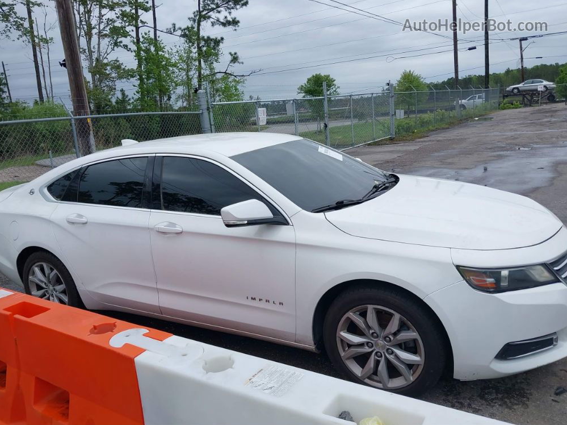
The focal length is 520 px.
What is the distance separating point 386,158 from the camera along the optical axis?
14.6 m

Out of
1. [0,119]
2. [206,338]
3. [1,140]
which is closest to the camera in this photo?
[206,338]

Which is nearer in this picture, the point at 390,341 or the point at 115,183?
the point at 390,341

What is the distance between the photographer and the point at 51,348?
2674 millimetres

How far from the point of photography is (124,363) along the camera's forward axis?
94.3 inches

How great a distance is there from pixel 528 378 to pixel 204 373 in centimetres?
225

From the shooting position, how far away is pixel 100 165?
4.41 m

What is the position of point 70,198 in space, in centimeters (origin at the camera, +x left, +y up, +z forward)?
(184, 12, 448)

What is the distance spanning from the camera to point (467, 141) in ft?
59.7

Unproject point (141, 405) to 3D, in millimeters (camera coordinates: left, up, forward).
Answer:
(649, -884, 2375)

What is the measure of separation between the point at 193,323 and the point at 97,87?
3281 cm

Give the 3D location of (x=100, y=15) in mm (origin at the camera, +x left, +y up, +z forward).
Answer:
(11918, 12820, 33714)

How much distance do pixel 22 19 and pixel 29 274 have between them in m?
32.0

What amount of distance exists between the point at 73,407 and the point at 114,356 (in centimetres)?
46

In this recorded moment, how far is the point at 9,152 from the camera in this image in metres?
8.54

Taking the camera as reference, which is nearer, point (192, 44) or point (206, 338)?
point (206, 338)

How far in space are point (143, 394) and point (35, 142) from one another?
803 centimetres

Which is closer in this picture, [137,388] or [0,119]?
[137,388]

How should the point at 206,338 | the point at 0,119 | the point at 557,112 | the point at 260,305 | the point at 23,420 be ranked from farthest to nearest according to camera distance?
the point at 557,112 > the point at 0,119 > the point at 206,338 > the point at 260,305 > the point at 23,420

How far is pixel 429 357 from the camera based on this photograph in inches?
119

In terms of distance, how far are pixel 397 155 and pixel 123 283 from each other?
40.7ft

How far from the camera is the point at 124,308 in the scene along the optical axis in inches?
167

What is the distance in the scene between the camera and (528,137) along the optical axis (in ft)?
59.0
